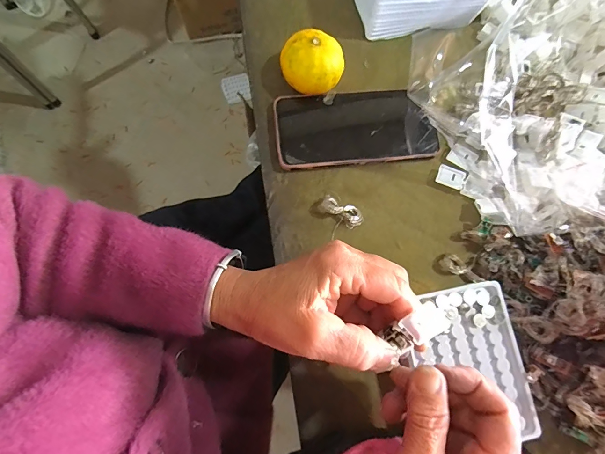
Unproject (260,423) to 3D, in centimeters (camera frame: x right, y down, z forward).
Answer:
(-4.2, 20.1, 36.2)

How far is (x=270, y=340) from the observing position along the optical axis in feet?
0.721

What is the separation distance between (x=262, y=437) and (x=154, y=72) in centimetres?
113.8

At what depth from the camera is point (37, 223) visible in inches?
9.39

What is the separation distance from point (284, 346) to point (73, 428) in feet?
0.371

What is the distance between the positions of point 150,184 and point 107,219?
0.868 metres

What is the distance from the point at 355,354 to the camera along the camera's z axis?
0.686 ft

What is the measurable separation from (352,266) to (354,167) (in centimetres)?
16.4

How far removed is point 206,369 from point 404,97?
1.138 ft

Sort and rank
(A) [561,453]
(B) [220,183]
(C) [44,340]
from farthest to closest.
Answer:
(B) [220,183], (A) [561,453], (C) [44,340]

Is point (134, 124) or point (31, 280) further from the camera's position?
point (134, 124)

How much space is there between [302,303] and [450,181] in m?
0.229

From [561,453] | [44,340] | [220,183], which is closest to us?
[44,340]

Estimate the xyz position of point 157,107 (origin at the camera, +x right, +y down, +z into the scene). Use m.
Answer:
(-0.456, -0.375, 1.116)

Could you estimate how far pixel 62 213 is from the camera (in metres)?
0.251

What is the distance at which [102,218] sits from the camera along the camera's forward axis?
263mm

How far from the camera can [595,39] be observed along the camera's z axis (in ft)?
1.254

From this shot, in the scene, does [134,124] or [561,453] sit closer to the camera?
[561,453]

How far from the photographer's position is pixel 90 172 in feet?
3.386

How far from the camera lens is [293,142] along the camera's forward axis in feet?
1.163

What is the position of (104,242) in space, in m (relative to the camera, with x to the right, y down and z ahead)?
(-0.138, 0.011, 0.248)

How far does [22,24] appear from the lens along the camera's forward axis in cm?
117.2

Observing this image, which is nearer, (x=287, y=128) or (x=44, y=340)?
(x=44, y=340)
